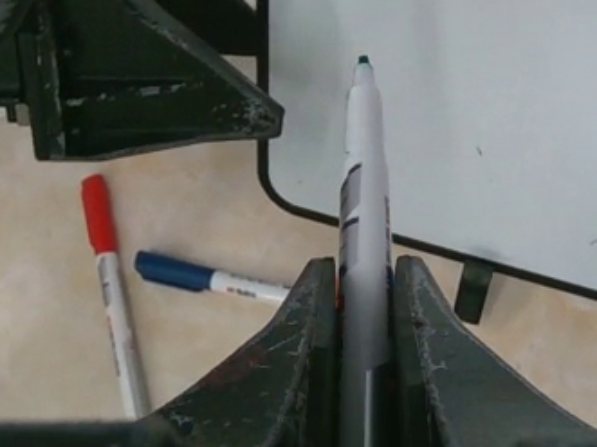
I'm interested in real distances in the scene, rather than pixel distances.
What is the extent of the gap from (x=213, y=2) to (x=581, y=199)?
6.90 inches

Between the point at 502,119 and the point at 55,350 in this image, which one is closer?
the point at 502,119

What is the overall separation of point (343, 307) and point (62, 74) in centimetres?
17.9

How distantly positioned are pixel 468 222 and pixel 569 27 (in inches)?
4.06

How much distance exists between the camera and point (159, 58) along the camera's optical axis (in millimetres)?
267

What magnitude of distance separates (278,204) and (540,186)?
125 millimetres

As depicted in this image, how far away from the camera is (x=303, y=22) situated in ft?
1.014

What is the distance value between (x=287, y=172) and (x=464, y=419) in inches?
11.47

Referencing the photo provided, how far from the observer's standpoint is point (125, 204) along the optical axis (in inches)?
16.56

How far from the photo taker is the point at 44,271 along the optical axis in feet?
1.396

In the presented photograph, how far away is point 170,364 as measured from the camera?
400 millimetres

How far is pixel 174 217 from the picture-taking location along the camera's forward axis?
412mm

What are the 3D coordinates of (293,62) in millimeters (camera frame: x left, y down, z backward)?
(2, -67, -323)

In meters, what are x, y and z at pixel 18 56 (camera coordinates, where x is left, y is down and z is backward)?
(0.088, -0.054, -0.257)

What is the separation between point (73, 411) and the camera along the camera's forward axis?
409 mm

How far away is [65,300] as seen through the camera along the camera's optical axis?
1.377 feet

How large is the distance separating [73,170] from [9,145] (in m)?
0.042

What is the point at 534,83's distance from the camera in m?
0.285

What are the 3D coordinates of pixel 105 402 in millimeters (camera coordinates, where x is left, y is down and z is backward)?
(93, 87, -405)

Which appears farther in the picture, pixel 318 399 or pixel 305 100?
pixel 305 100

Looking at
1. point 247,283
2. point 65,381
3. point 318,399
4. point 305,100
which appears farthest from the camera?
point 65,381

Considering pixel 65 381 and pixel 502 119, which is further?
pixel 65 381

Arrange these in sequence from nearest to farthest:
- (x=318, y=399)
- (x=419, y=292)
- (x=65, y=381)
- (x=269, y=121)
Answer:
(x=318, y=399)
(x=419, y=292)
(x=269, y=121)
(x=65, y=381)
